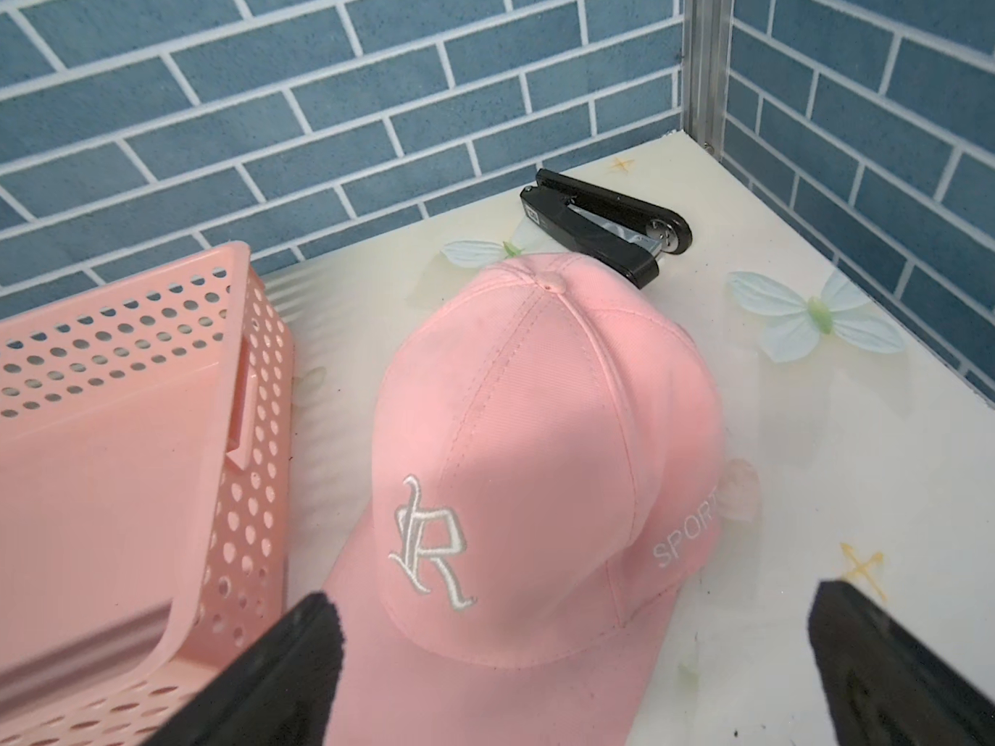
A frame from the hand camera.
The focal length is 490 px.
<question>How far away from the fingertips is the pink cap near 525,449?</question>
<answer>The distance from the fingertips to the pink cap near 525,449 is 89 millimeters.</answer>
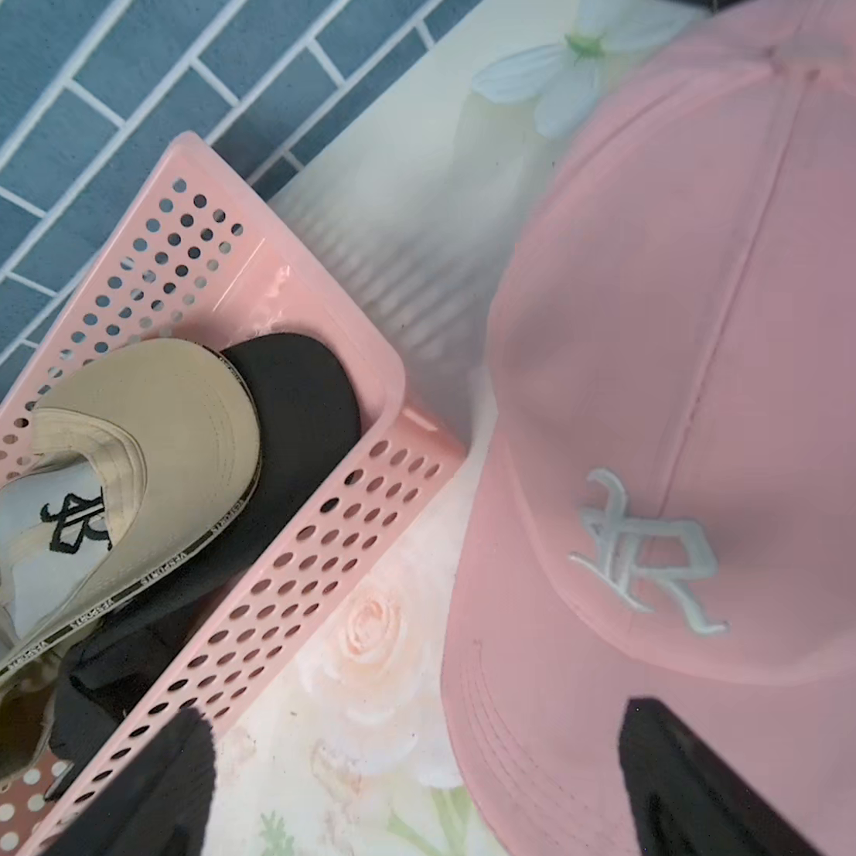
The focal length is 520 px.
<question>How far away from the fingertips is the pink baseball cap near 779,346?</question>
<answer>The distance from the fingertips to the pink baseball cap near 779,346 is 102 millimeters.</answer>
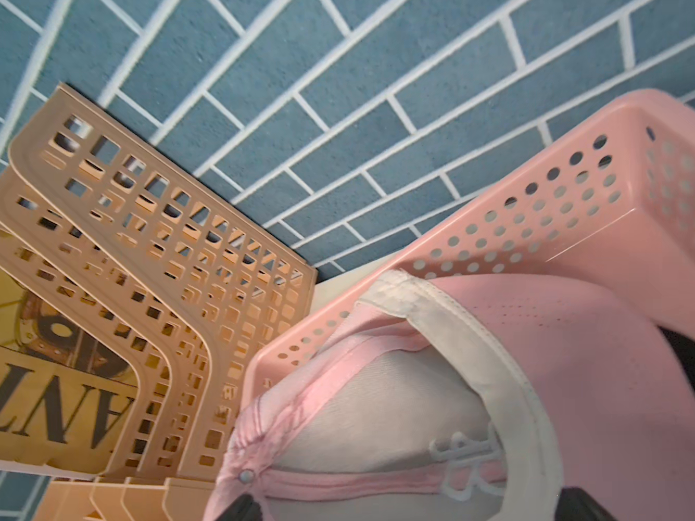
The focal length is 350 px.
<question>How far away from the fingertips is the pink perforated basket near 654,198?</question>
<answer>The distance from the fingertips to the pink perforated basket near 654,198 is 248 millimeters.</answer>
